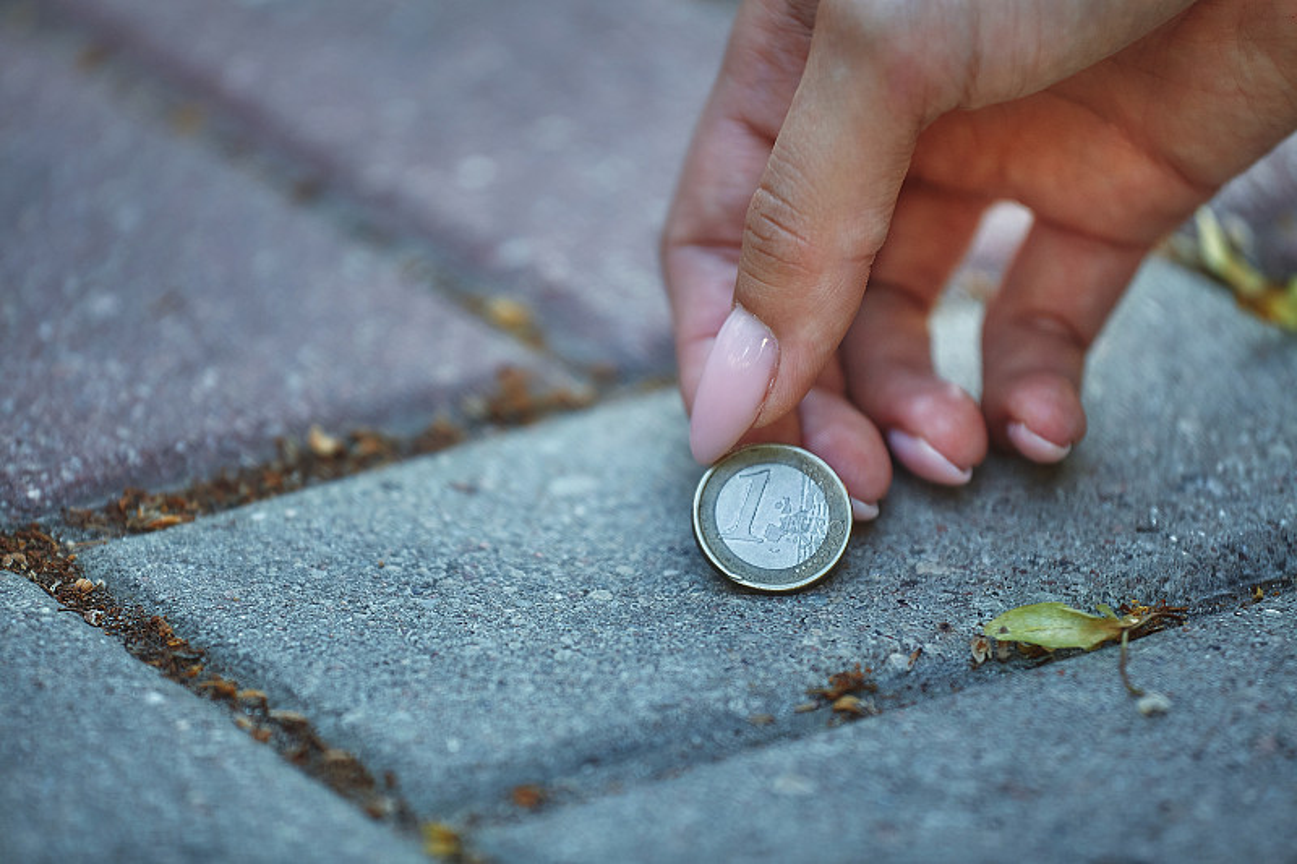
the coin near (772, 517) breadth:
2.3 centimetres
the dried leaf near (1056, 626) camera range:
24.6 centimetres
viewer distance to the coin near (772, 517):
26.6 centimetres
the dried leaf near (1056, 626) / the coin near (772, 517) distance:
4.5 centimetres
